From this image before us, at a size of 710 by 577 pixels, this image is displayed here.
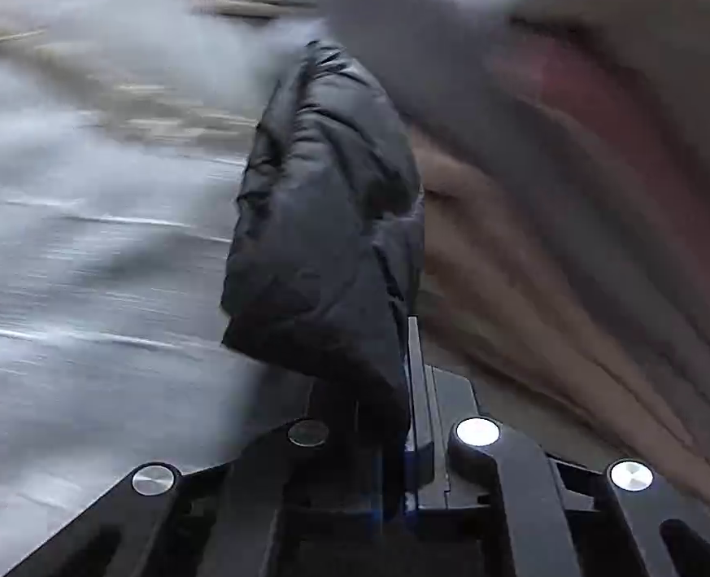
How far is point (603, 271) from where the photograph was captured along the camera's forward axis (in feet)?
1.297

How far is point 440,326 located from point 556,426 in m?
0.163

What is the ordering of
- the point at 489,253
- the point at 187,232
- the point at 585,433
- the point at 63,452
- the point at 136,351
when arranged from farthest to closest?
1. the point at 585,433
2. the point at 489,253
3. the point at 187,232
4. the point at 136,351
5. the point at 63,452

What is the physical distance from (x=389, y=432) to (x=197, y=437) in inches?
6.67

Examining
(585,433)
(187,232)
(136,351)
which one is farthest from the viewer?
(585,433)

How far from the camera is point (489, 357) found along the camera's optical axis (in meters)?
0.381

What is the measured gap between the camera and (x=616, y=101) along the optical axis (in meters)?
0.293

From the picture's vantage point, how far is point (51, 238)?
0.218m

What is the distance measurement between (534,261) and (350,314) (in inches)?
13.21

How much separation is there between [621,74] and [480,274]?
0.570ft

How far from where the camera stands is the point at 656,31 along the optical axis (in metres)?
0.233

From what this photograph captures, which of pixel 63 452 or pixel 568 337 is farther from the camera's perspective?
pixel 568 337

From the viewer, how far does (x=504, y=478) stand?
0.069 m

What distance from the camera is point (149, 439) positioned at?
0.682 ft

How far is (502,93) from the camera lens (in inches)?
12.52

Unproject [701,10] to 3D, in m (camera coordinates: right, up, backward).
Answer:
(0.203, 0.153, -0.208)

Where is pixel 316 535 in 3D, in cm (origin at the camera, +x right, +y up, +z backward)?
(-0.6, -4.0, -7.4)

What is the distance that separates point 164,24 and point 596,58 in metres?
0.347

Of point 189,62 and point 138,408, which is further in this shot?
point 189,62

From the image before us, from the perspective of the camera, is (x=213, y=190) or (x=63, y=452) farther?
(x=213, y=190)

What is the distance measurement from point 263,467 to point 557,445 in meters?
0.406

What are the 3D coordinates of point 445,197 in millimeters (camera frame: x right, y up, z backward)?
(61, 61, -335)

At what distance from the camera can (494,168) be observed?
34.8 centimetres
